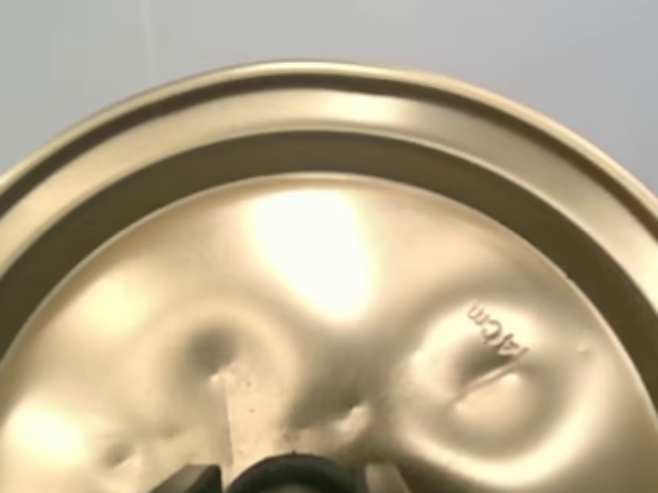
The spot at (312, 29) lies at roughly 32.0 cm from the camera.
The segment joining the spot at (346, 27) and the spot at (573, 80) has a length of 9.6 cm.
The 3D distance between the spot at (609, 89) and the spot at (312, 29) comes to 12.4 cm.
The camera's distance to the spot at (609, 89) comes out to 29.0 cm.
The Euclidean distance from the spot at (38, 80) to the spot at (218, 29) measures 8.2 cm.
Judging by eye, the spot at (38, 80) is 33.3 cm from the camera.
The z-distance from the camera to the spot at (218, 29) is 32.5 cm.
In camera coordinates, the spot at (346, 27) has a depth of 31.9 cm.
